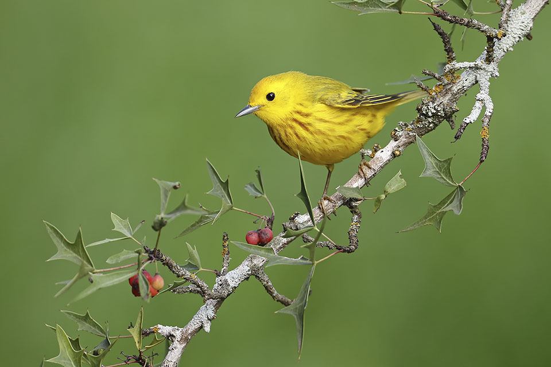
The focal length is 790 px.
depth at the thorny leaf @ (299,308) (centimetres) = 37.1
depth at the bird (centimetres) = 49.6
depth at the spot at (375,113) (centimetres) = 50.6
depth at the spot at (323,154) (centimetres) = 48.5
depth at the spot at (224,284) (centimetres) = 40.7
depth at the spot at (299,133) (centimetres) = 49.2
